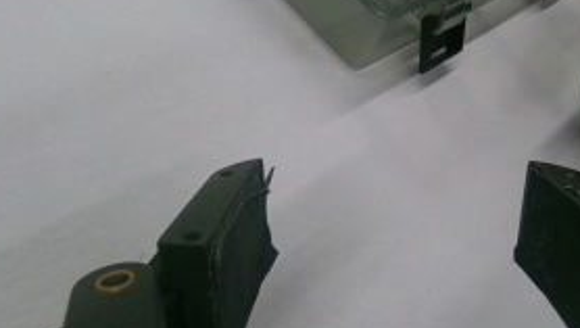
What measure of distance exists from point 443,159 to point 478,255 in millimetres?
41

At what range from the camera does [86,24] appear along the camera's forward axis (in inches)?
6.91

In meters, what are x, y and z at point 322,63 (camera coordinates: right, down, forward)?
(0.014, -0.041, 0.190)

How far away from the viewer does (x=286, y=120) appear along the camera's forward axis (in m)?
0.172

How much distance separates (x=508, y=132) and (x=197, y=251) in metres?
0.168

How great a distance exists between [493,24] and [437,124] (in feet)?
0.278

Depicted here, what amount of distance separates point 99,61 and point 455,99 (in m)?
0.143

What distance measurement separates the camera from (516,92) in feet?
0.684

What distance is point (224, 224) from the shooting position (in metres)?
0.078

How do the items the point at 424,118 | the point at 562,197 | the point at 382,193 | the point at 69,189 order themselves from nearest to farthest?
1. the point at 562,197
2. the point at 69,189
3. the point at 382,193
4. the point at 424,118

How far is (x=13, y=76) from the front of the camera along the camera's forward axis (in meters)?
0.159

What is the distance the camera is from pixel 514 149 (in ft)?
0.622

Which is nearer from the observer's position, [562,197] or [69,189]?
[562,197]

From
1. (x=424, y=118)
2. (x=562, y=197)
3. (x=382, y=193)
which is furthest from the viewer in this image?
(x=424, y=118)

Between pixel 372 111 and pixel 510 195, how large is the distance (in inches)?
2.62

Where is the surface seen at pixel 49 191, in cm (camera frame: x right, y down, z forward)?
(-7.0, 0.8, 14.2)

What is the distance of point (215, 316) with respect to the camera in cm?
7.4

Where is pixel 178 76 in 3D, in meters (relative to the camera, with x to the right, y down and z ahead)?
(-0.039, -0.031, 0.172)

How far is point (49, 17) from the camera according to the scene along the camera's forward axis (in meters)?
0.173

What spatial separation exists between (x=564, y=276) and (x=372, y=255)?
87 millimetres

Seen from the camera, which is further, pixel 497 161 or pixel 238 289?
pixel 497 161

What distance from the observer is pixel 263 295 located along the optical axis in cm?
13.8
